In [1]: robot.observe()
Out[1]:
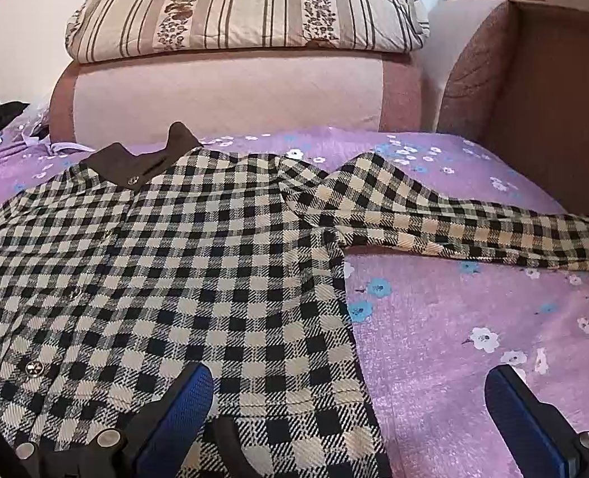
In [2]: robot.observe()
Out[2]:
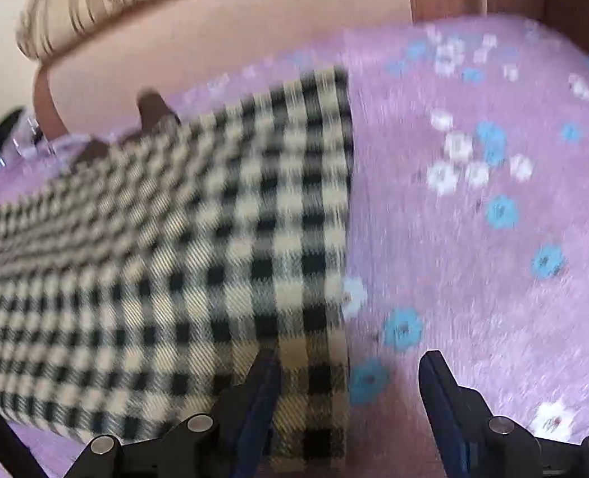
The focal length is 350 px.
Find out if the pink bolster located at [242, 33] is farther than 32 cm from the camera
yes
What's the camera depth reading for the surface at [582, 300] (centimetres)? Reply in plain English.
The surface at [582, 300] has a depth from the camera of 13.9 cm.
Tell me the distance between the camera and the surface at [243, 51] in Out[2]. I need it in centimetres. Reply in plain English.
In camera coordinates, the surface at [243, 51] in Out[2] has a depth of 47.8 cm.
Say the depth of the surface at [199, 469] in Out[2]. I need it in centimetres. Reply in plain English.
The camera's distance to the surface at [199, 469] in Out[2] comes out to 6.2 cm.
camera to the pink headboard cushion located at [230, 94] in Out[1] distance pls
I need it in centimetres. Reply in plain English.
The camera's distance to the pink headboard cushion located at [230, 94] in Out[1] comes out to 61.4 cm.
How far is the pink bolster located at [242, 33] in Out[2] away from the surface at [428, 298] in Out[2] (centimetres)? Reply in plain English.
As the crow flies, the pink bolster located at [242, 33] in Out[2] to the surface at [428, 298] in Out[2] is 47.5 cm.
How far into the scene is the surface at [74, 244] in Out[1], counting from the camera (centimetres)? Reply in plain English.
The surface at [74, 244] in Out[1] lies at roughly 31.3 cm from the camera.
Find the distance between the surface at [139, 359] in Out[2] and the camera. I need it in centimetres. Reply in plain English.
Relative to the camera, the surface at [139, 359] in Out[2] sits at a depth of 20.2 cm.
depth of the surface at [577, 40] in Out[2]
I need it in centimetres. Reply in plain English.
Seen from the camera, the surface at [577, 40] in Out[2] lies at a depth of 33.1 cm.
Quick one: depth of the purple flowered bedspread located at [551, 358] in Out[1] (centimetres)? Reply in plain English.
Along the camera's viewing axis, the purple flowered bedspread located at [551, 358] in Out[1] is 18.9 cm out.
